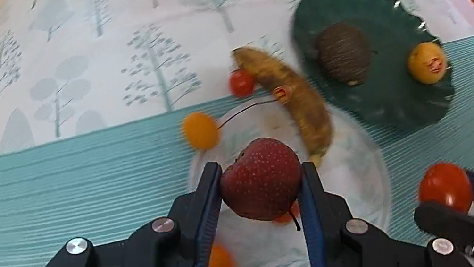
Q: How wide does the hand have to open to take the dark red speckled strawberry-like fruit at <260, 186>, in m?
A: Roughly 0.033 metres.
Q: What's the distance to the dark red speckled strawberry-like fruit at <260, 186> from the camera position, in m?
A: About 0.100 metres from the camera.
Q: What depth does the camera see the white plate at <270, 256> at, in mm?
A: It's 227 millimetres away.
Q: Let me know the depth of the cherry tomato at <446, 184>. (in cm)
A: I'd estimate 12.0 centimetres.
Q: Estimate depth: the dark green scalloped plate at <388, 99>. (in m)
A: Maybe 0.325 metres.
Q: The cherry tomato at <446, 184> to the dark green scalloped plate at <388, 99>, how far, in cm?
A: My estimate is 21.9 centimetres.
